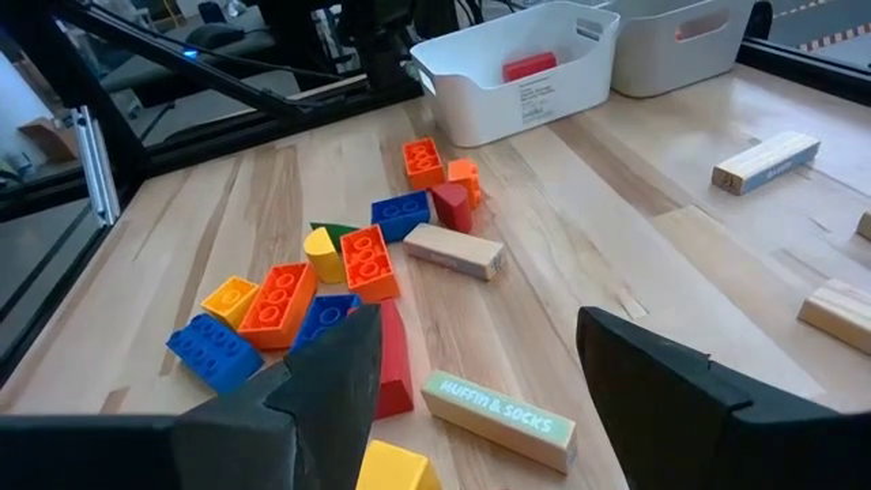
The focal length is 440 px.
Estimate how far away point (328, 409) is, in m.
0.069
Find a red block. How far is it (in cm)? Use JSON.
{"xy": [395, 392], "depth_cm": 22.9}
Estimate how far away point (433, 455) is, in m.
0.220
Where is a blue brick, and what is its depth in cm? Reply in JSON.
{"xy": [215, 353], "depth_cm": 27.6}
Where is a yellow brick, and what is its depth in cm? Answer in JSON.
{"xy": [395, 470], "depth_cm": 18.6}
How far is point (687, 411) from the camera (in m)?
0.066
